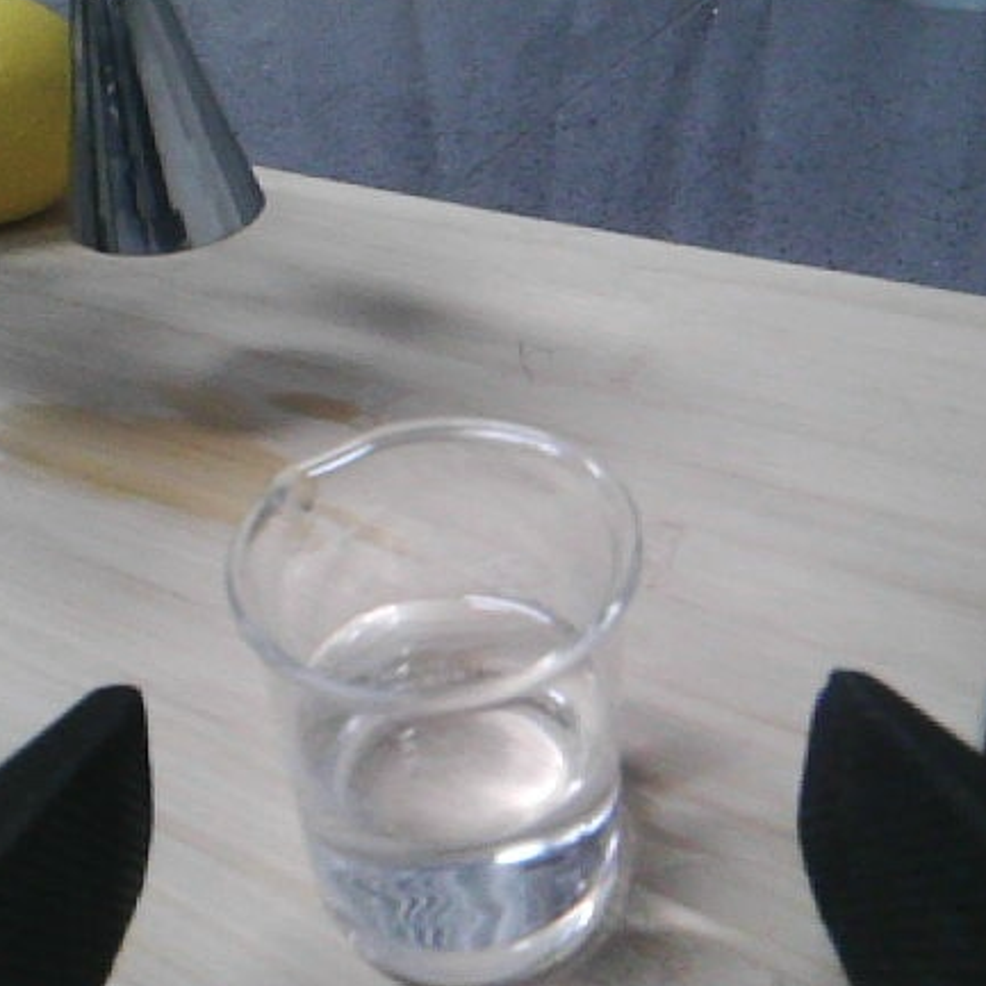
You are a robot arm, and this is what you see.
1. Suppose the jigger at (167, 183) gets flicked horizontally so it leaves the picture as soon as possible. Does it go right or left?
left
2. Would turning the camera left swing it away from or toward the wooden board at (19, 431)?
toward
